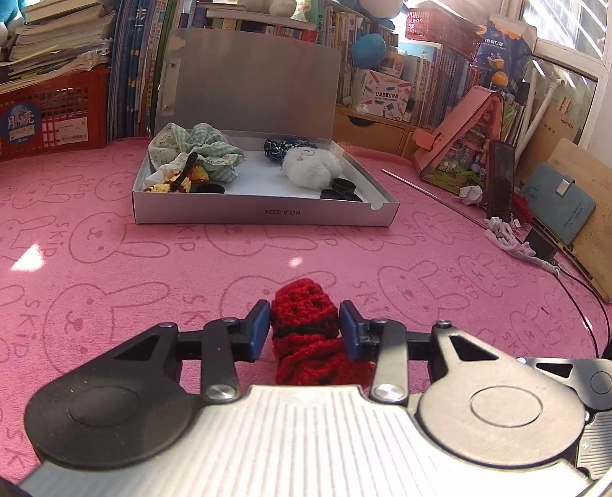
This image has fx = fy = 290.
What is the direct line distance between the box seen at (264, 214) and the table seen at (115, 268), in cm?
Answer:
15.3
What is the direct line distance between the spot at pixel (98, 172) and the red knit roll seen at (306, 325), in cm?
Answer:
35.9
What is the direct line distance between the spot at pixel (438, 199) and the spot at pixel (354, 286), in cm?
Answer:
33.4
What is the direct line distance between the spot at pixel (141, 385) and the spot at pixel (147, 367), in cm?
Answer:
0.9
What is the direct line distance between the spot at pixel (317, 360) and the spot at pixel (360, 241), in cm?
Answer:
20.1
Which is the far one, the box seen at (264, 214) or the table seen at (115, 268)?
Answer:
box
